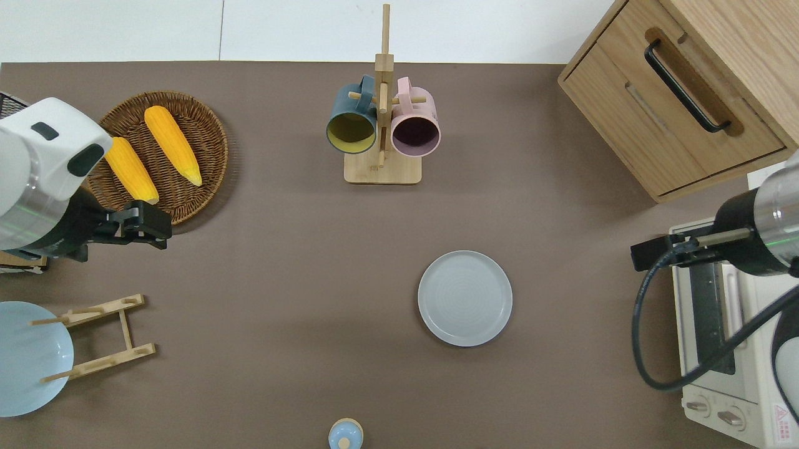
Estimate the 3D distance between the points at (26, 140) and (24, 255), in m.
0.178
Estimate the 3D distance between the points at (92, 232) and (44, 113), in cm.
11.1
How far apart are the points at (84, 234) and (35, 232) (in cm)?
5.5
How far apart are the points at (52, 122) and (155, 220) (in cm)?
13.2
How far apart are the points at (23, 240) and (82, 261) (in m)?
0.184
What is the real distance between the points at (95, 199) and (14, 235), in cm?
8.9
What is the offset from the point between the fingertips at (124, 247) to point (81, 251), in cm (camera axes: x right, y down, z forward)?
-4.0, 0.3, -1.6
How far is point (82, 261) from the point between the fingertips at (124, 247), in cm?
4.5
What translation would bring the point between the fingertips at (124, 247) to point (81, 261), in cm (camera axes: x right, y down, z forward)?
-3.9, 1.5, -1.7
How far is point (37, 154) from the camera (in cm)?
33.1
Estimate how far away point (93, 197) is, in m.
0.408
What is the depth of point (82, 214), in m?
0.387
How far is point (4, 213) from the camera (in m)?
0.307
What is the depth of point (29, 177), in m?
0.316
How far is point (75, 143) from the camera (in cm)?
34.7
